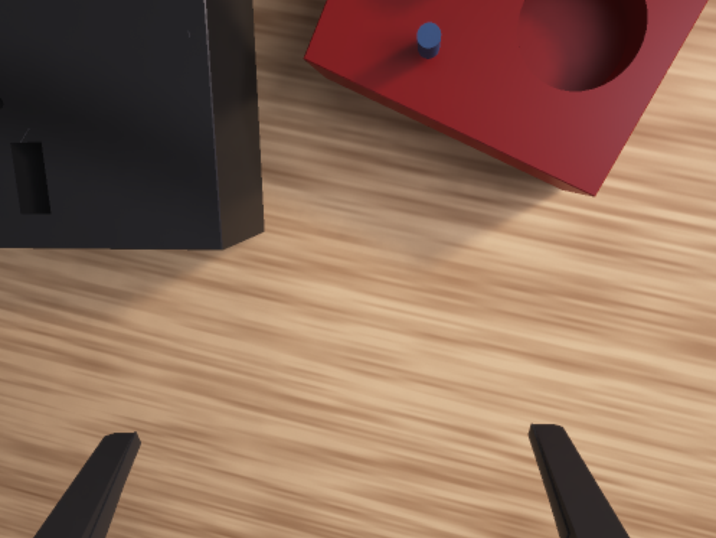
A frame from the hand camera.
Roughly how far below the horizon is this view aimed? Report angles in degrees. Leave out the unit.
76
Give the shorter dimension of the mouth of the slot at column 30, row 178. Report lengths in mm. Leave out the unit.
15
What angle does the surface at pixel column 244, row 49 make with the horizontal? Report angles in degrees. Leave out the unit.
90
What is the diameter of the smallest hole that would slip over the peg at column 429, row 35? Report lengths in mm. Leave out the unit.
8
